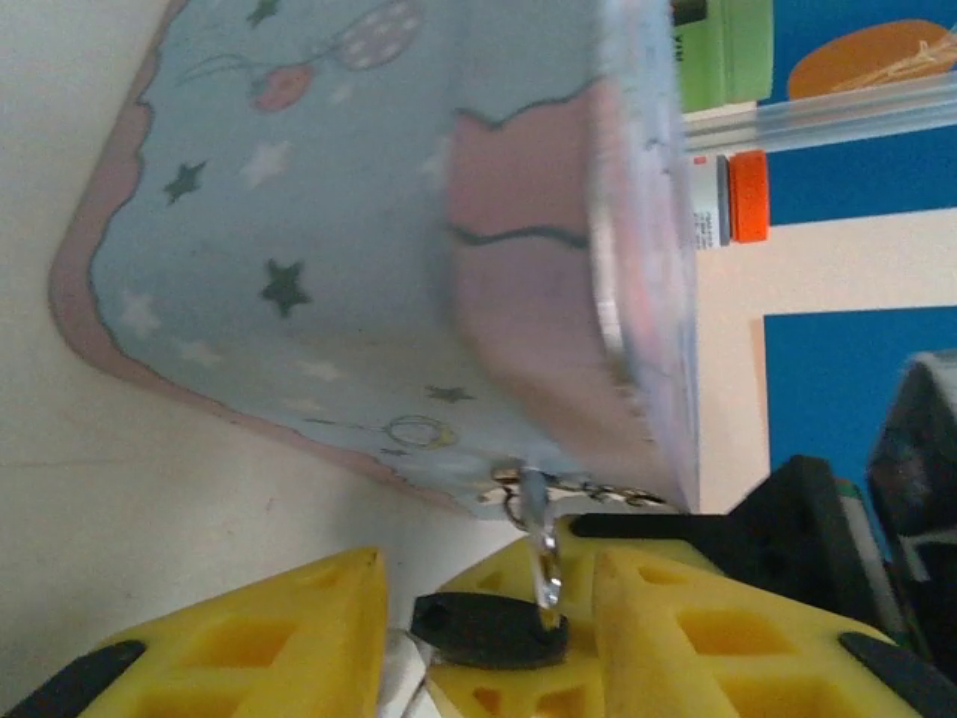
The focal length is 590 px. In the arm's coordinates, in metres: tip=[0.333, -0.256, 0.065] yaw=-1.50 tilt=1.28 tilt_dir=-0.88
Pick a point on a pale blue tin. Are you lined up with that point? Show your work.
Pale blue tin: pixel (344, 269)
Spot straight below the gripper: (237, 556)
Error right in the image ≈ -0.038 m (measured parallel to the ground, though from here the point appears right of the landing spot)
Error up in the image ≈ 0.040 m
Image right, in the arm's axes = (cos(yaw), sin(yaw)) = (cos(-1.50), sin(-1.50)) = (0.071, -0.997)
Image up, in the arm's axes = (-sin(yaw), cos(yaw)) = (0.997, 0.071)
Move = error right × image right + error up × image up = -0.038 × (0.071, -0.997) + 0.040 × (0.997, 0.071) = (0.037, 0.041) m
New position = tip + move = (0.333, -0.256) + (0.037, 0.041) = (0.370, -0.215) m
Length of the move = √(0.037² + 0.041²) = 0.055 m
Lined up (within 0.02 m)? 0.055 ≥ 0.02, so no
